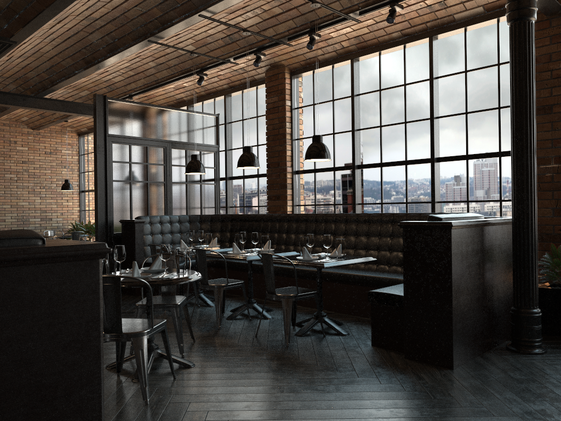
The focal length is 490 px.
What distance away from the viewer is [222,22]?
560cm

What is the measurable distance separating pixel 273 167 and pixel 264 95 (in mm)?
1359

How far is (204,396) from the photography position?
3.32 m

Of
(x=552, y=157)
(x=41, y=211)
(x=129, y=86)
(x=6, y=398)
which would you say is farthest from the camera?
(x=41, y=211)

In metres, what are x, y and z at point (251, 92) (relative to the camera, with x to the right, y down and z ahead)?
(-0.51, -2.11, 8.68)

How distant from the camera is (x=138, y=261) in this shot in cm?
733

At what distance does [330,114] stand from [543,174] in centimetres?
324

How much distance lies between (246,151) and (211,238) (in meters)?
1.33

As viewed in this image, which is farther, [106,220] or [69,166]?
[69,166]

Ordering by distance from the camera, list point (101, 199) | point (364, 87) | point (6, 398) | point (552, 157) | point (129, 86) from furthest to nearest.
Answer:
point (129, 86), point (101, 199), point (364, 87), point (552, 157), point (6, 398)

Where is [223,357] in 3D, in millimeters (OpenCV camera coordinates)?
(-494, 1269, 4190)

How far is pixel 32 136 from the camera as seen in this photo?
42.3 ft

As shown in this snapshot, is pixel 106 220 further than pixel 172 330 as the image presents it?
Yes

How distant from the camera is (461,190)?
5969mm

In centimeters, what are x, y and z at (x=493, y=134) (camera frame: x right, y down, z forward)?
(249, -89, 569)

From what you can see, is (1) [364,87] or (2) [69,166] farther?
(2) [69,166]

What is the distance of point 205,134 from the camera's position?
893cm

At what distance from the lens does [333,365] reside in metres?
3.94

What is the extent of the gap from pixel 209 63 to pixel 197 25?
111 centimetres

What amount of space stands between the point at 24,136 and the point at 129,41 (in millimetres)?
7884

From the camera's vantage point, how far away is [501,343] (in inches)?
176

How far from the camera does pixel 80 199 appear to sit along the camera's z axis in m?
13.8

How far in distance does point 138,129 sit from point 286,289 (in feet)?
14.6
